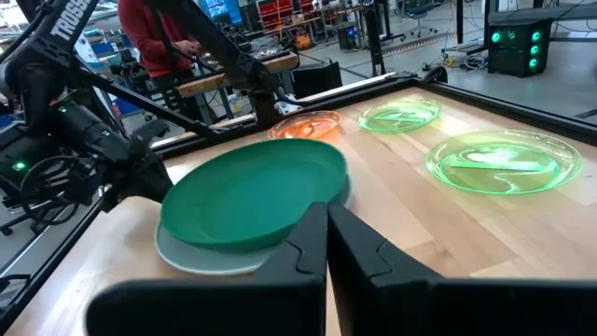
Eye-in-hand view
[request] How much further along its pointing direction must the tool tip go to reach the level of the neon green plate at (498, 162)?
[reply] 27.1 cm
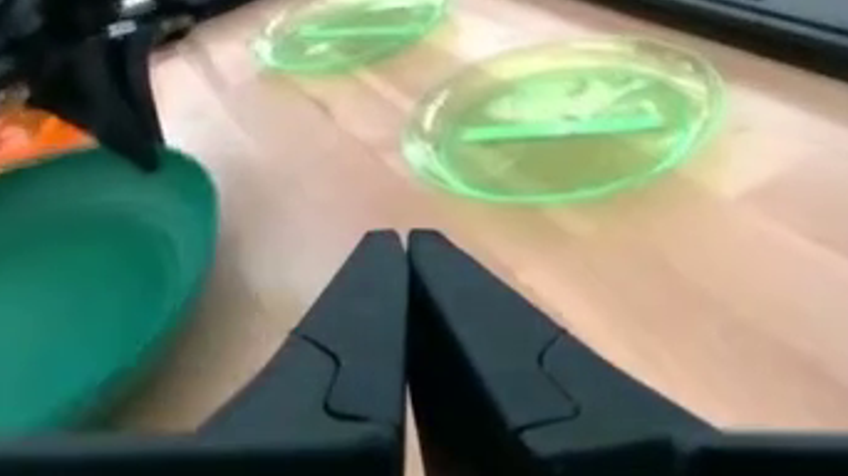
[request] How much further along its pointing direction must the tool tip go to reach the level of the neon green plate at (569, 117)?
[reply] 31.2 cm
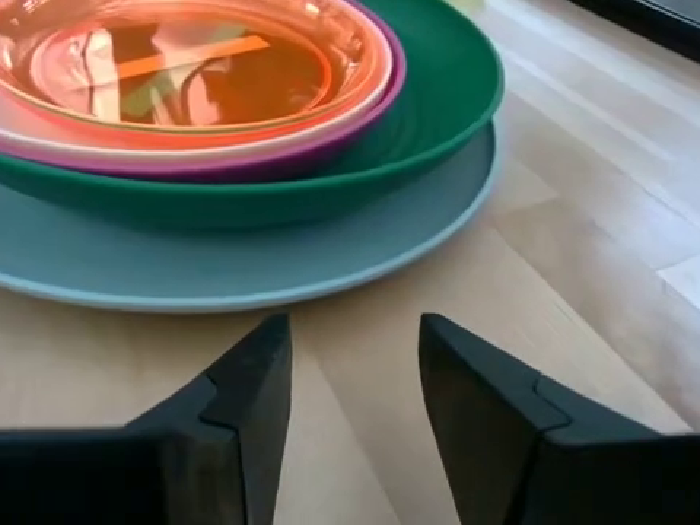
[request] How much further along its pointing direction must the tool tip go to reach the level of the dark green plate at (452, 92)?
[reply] 12.9 cm
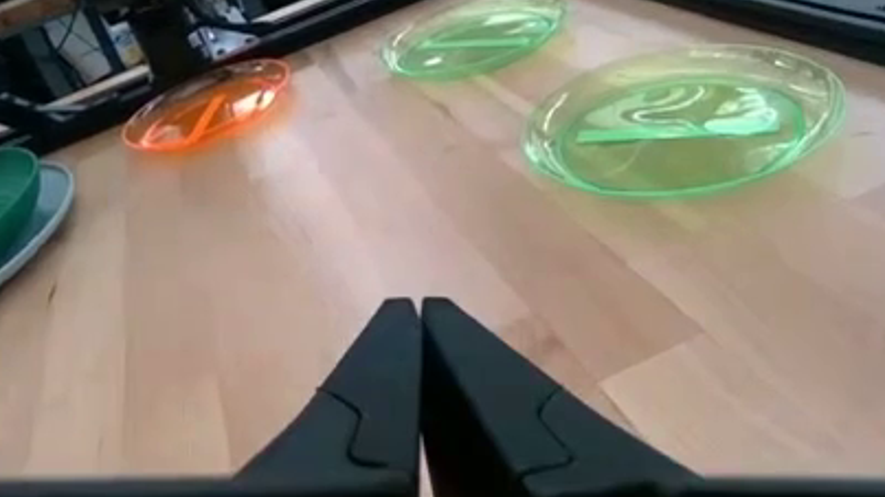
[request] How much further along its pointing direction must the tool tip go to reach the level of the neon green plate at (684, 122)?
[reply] 30.0 cm
